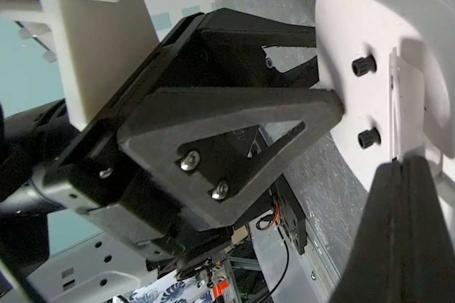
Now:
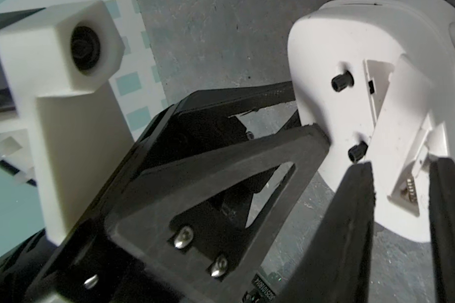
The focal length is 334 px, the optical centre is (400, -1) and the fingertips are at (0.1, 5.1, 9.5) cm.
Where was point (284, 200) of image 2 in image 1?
[289, 151]
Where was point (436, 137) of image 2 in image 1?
[454, 160]
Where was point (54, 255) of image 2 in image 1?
[74, 142]
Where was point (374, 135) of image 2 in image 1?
[387, 133]
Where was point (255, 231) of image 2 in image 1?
[257, 170]
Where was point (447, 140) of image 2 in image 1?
out of view
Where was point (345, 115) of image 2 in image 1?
[366, 96]
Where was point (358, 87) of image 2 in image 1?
[380, 76]
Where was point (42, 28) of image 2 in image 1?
out of view
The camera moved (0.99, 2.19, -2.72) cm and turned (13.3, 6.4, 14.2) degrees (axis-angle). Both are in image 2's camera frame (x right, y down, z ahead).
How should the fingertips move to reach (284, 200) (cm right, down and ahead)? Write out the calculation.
Same point in image 1: (289, 151)
Lens distortion: small
Corrected for the turn = (289, 151) rotated by (-13.3, -6.4, -14.2) degrees = (285, 301)
Disparity in y = 301 - 200 = 101 px
Pixels from centre = 301 - (-1) = 302 px
Depth = (focal length * move down - pixels from centre * move ahead) / disparity = (334 * 2.19 - 302 * (-2.72)) / 101 = (731.46 - (-821.44)) / 101 = 1552.9 / 101 = 15.4 cm
Right of the camera ≈ -5.3 cm
Down from the camera ≈ 8.7 cm
Offset = (right, down, depth) - fingertips = (-5.3, 8.7, 15.4) - (0.1, 5.1, 9.5) = (-5.4, 3.6, 5.9) cm
Between the fingers? no
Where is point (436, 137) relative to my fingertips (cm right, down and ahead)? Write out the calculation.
Same point in image 1: (454, 160)
Lens distortion: small
Corrected for the turn = (454, 160) rotated by (-13.3, -6.4, -14.2) degrees = (475, 247)
Disparity in y = 247 - 137 = 110 px
Pixels from centre = 247 - (-1) = 248 px
Depth = (focal length * move down - pixels from centre * move ahead) / disparity = (334 * 2.19 - 248 * (-2.72)) / 110 = (731.46 - (-674.56)) / 110 = 1406.02 / 110 = 12.8 cm
Right of the camera ≈ 1.4 cm
Down from the camera ≈ 5.0 cm
Offset = (right, down, depth) - fingertips = (1.4, 5.0, 12.8) - (0.1, 5.1, 9.5) = (1.3, -0.1, 3.3) cm
Between the fingers? no
